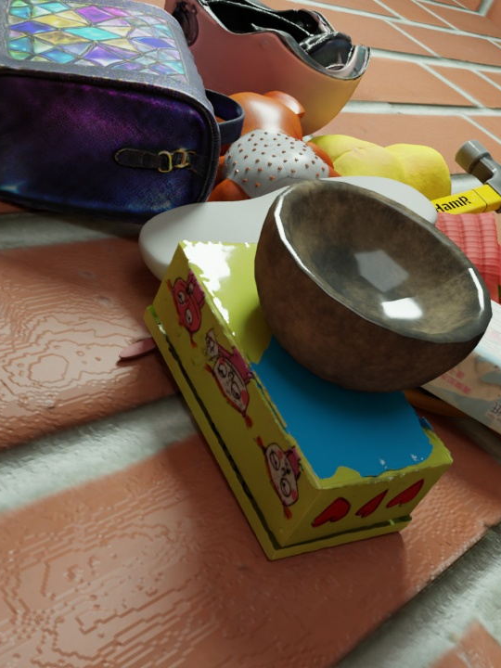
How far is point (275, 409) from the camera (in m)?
0.547
